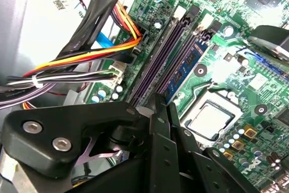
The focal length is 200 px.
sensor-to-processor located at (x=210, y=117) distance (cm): 20.6
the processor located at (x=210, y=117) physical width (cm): 3.6
